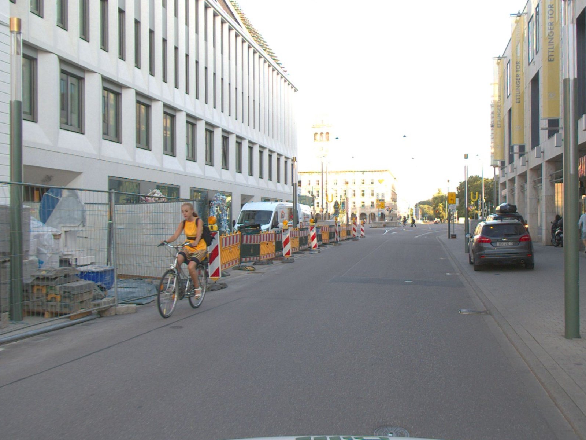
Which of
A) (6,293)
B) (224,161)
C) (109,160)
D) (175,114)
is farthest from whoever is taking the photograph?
(224,161)

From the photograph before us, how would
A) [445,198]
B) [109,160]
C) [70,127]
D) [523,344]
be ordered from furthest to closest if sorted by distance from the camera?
[445,198], [109,160], [70,127], [523,344]

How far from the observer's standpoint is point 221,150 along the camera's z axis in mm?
34414

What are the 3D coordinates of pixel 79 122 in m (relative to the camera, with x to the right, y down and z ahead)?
(-7.61, -3.32, 21.34)

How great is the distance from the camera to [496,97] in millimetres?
45919

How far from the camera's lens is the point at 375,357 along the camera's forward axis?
669 centimetres

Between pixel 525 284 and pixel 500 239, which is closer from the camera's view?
pixel 525 284

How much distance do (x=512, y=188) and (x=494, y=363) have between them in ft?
119

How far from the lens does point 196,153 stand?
31.4m

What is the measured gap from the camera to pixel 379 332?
26.8 ft

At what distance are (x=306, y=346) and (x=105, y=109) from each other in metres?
17.8

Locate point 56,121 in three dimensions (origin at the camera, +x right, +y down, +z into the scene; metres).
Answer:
(-7.58, -3.02, 19.25)

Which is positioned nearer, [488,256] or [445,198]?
[488,256]

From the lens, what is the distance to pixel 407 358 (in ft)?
21.6

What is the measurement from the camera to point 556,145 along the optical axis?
2611 centimetres

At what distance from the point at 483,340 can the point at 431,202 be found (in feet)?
132

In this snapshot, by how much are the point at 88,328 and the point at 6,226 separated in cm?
219

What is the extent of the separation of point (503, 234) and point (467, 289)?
14.6 feet

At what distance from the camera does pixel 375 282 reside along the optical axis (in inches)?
577

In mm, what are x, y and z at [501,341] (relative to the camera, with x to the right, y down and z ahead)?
(2744, 1519, 7713)

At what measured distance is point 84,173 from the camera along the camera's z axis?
2078cm

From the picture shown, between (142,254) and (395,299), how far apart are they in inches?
265

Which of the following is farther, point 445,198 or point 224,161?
point 445,198
